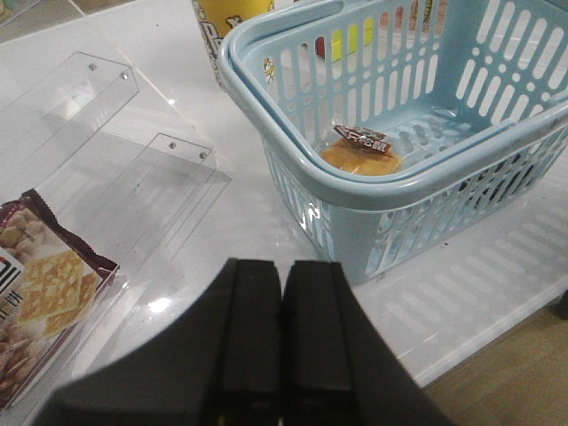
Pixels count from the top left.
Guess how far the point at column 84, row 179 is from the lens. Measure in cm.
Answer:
Approximately 53.5 cm
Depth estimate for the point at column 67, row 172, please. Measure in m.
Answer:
Approximately 0.544 m
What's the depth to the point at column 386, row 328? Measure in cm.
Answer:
Approximately 39.1 cm
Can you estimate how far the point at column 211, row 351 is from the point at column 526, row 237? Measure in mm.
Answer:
Approximately 445 mm
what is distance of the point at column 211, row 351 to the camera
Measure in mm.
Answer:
Approximately 75 mm
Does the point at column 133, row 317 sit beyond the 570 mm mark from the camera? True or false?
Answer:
False
